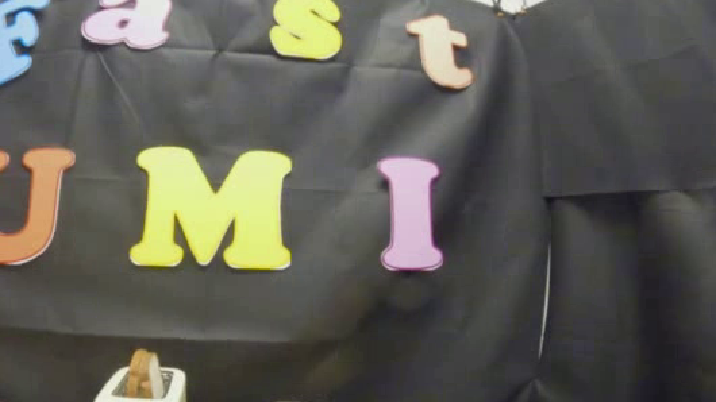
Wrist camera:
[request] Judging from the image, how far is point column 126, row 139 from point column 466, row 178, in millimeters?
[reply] 818 mm.
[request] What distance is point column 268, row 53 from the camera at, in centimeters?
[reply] 104.6 cm.
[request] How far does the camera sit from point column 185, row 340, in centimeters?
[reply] 80.7 cm.
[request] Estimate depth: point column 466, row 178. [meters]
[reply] 1.115 m.
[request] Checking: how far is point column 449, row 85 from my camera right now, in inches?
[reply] 46.6 in.
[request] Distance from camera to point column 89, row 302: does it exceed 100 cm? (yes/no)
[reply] No.
